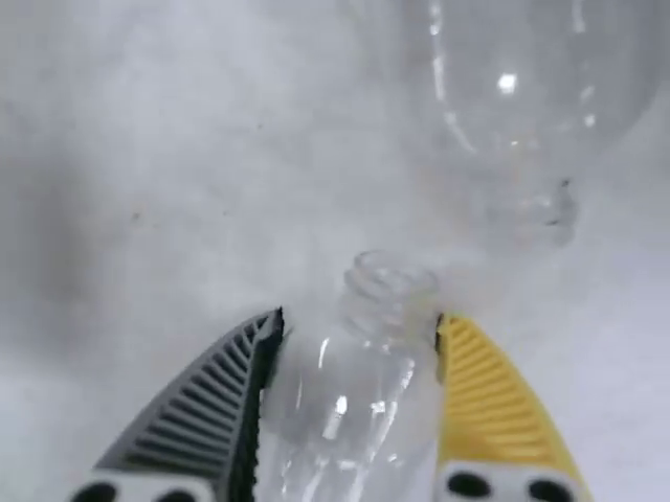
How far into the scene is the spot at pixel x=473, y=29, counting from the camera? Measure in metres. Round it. Roughly 0.10 m.
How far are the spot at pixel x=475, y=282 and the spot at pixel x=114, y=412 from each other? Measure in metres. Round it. Roughly 0.11 m.
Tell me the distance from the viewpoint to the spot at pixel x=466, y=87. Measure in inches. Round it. Roughly 4 in.
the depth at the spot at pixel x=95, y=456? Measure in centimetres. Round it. Roughly 15 cm.
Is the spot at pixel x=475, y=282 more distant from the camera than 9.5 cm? Yep.
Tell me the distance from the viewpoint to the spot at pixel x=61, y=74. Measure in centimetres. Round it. Roughly 10 cm.
